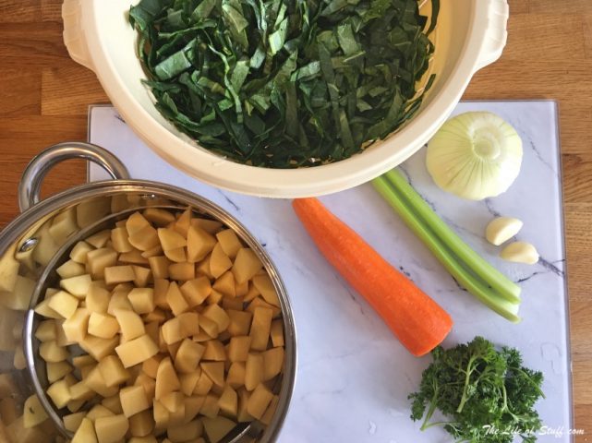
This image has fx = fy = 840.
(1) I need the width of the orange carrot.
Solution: 3.4 centimetres
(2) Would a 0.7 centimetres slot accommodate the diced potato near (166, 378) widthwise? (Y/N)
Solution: N
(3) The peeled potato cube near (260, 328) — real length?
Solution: 3.4 centimetres
